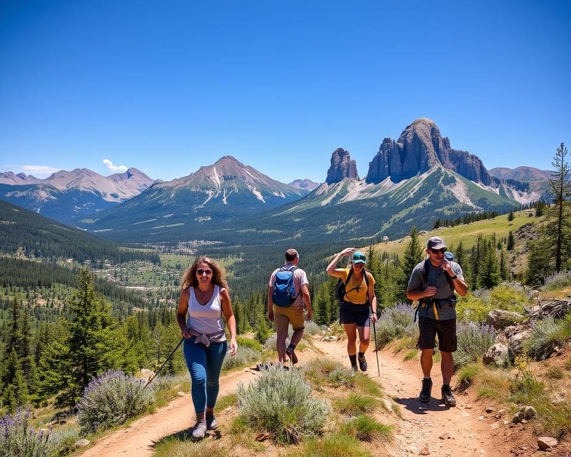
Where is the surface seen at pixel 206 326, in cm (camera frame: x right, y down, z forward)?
(-127, 159, 507)

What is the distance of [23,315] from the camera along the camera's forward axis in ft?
145

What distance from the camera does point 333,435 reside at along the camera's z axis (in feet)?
15.0

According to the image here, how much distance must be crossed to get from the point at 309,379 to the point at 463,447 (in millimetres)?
2968

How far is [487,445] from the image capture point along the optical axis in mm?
4875

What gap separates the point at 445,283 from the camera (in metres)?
6.14

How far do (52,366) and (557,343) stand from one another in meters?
37.8

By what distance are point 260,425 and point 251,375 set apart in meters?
4.26

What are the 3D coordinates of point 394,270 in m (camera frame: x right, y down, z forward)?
(20.65, 7.93, 59.44)

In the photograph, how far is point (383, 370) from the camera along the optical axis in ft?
31.8

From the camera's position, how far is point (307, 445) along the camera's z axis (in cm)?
442

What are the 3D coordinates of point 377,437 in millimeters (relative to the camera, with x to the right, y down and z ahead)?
(1454, 3300, 4973)

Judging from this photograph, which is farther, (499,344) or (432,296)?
(499,344)

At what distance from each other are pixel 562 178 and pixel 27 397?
5523 cm

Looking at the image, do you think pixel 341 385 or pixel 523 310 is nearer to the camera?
pixel 341 385

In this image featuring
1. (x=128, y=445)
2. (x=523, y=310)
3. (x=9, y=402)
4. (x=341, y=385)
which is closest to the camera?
(x=128, y=445)

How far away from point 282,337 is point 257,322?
70709 mm

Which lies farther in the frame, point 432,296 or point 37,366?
point 37,366

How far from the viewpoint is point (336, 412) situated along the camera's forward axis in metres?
5.57

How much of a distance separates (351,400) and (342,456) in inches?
68.0

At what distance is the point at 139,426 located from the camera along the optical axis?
664 centimetres

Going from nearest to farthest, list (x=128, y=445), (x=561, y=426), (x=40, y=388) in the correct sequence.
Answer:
1. (x=561, y=426)
2. (x=128, y=445)
3. (x=40, y=388)

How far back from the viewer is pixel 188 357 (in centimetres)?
498
